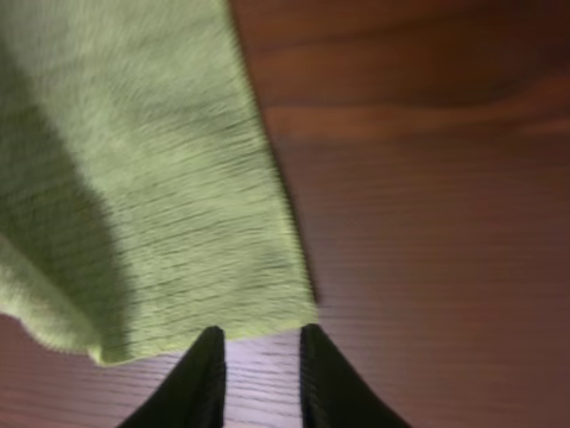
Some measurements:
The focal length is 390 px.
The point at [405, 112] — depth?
17.8 cm
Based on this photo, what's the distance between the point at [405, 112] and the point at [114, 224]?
16.0 cm
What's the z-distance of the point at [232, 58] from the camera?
18.3 cm
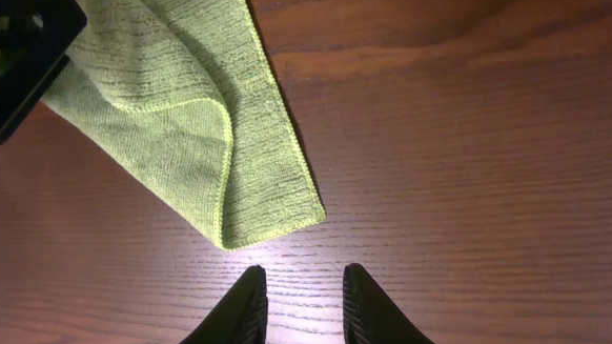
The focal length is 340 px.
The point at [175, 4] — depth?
20.9 cm
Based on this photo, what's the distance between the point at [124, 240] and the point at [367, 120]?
19.5 cm
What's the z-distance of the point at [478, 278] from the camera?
20.6 cm
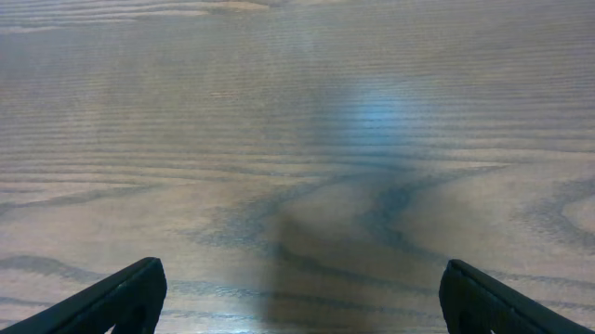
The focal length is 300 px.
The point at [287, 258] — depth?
19.5 cm
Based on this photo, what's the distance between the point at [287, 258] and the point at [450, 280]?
12.1 cm
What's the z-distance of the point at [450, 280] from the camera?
9.0 cm
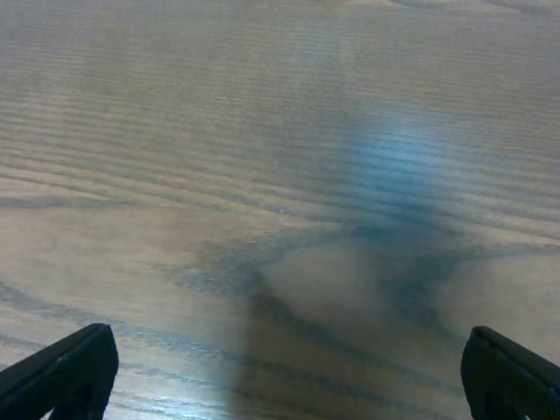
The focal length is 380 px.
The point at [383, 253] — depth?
20.4 cm
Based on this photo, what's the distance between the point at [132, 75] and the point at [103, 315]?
16.1 cm
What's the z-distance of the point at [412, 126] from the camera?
23.5 cm
